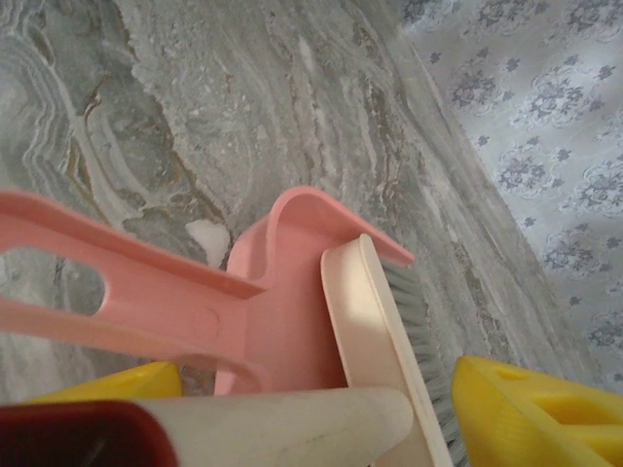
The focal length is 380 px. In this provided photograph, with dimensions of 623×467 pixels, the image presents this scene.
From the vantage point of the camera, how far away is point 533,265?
1.503ft

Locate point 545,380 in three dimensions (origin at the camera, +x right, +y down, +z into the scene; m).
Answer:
(0.046, 0.029, 0.074)

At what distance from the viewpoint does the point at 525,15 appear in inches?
15.68

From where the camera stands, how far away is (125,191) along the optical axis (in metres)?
0.139

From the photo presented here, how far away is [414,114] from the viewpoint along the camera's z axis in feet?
1.231

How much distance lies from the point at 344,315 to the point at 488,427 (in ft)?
0.305

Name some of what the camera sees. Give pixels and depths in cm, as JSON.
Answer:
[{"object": "cream brush", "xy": [365, 322], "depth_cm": 15.9}, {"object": "small pale fleck", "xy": [206, 238], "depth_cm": 15.5}]

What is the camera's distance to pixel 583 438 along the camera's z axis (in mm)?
56

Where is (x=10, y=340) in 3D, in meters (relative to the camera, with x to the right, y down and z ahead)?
(-0.081, 0.028, 0.100)

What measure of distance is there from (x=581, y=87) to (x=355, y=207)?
13.01 inches

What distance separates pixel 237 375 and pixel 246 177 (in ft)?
0.327

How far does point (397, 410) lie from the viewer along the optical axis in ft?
0.406

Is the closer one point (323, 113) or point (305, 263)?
point (305, 263)

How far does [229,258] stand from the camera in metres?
0.159

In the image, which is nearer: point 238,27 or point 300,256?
point 300,256

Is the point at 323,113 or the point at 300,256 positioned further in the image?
the point at 323,113

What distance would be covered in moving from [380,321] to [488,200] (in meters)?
0.333

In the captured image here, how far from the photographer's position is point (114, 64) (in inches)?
6.17
